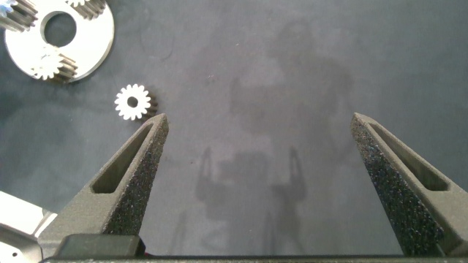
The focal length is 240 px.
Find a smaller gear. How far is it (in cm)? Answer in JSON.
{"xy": [137, 105], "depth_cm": 29.1}
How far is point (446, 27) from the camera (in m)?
0.299
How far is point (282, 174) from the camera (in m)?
0.293
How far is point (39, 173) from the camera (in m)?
0.303
